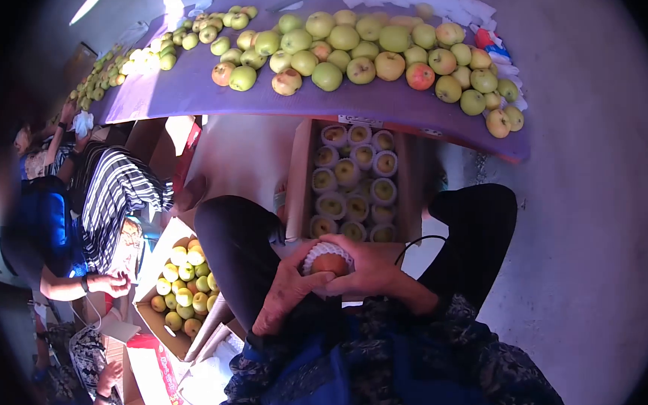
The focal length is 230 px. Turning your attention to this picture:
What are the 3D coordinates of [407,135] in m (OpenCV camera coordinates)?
(0.239, -0.192, 0.611)

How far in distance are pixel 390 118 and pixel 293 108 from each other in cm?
21.6

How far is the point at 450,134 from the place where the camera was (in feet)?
1.478

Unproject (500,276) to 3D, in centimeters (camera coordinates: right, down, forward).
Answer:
(49.0, 20.8, 48.0)

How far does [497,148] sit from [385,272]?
1.390 feet

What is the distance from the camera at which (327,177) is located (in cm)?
67.9

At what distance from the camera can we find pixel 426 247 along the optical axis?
82.1 cm

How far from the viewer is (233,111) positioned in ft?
1.617

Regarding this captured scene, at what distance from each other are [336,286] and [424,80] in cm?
44.4

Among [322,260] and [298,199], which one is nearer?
[322,260]

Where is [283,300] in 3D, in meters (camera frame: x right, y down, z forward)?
(-0.060, 0.142, 0.312)

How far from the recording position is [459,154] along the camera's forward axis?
0.866 metres

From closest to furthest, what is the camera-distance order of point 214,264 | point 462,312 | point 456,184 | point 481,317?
point 462,312 < point 214,264 < point 481,317 < point 456,184

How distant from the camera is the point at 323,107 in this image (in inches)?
18.82

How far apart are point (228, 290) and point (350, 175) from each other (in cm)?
46.8

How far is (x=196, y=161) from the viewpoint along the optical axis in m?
0.955

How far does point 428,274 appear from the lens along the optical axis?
0.437m

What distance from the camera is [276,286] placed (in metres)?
0.329

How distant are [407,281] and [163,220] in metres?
1.109

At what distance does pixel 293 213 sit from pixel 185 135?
66.1 cm

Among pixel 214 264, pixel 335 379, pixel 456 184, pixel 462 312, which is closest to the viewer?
pixel 335 379

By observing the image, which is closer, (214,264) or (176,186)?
(214,264)
